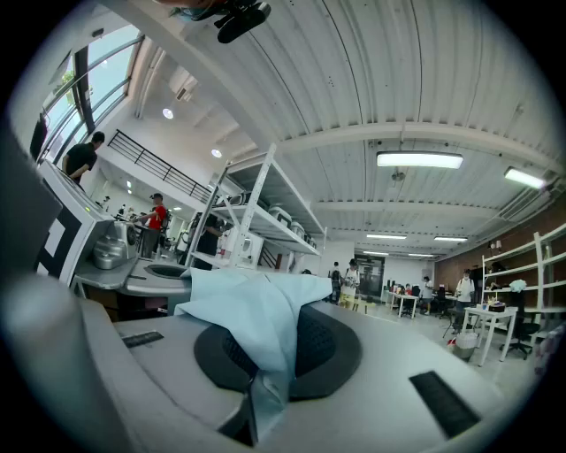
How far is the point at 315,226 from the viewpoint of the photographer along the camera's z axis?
7.000 ft

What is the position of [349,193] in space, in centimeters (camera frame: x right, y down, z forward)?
(147.8, -72.3, 274.7)

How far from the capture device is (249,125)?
4.910 ft

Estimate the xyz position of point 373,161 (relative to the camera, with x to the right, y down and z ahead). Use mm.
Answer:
(1441, -1027, 1771)

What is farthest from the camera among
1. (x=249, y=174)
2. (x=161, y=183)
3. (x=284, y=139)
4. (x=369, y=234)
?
(x=161, y=183)

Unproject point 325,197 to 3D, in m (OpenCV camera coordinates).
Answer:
(1.053, -0.694, 3.176)

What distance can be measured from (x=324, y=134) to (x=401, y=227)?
12.827ft

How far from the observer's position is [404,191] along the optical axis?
2.086m

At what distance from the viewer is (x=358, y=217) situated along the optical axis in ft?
11.833

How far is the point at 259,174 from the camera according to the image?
2.894 feet

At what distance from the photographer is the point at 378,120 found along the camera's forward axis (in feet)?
3.818

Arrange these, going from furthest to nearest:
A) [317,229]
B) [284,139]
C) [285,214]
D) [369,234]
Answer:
[369,234], [317,229], [284,139], [285,214]

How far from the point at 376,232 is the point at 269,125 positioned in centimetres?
464.5

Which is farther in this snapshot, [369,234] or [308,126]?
[369,234]

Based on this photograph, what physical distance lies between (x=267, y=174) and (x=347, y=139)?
3.693 ft

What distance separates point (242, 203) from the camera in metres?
1.006

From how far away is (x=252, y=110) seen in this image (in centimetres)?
137.8

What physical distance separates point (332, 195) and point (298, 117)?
6.455ft

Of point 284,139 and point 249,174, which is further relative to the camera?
point 284,139

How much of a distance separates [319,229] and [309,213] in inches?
24.46

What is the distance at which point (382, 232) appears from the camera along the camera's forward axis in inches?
160.04

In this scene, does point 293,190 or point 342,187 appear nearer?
point 293,190

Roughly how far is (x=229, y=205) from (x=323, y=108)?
1.585 metres
